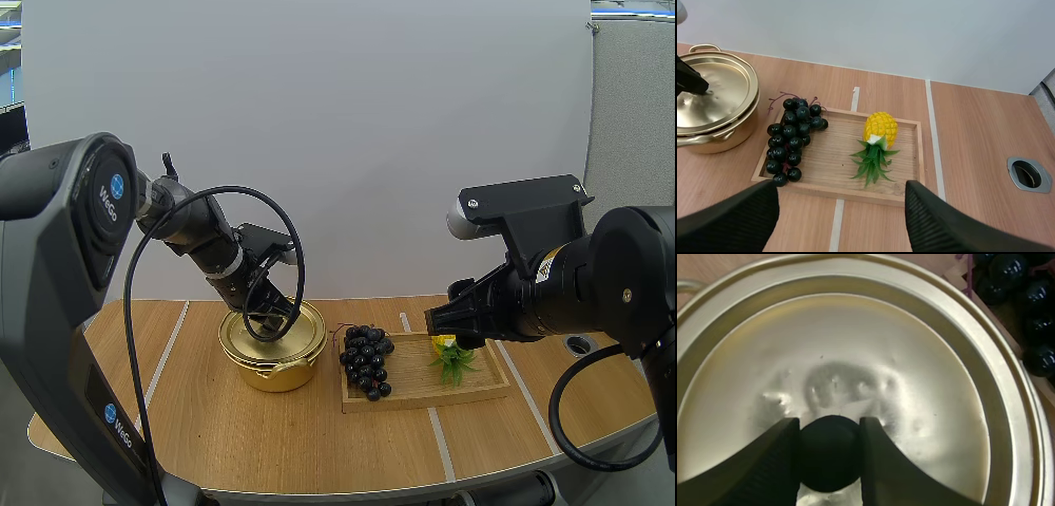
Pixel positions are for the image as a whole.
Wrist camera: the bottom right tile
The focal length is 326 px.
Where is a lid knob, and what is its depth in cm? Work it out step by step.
Location: (831, 465)
Endpoints: (831, 415), (831, 492)
Size in pixels = 492 - 415 = 77 px
Physical size ≈ 2.7 cm
Distance = focal length * physical size / size in pixels = 326 * 2.7 / 77 = 11.4 cm
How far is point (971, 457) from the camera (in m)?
0.139
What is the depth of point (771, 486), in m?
0.092
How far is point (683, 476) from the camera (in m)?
0.134
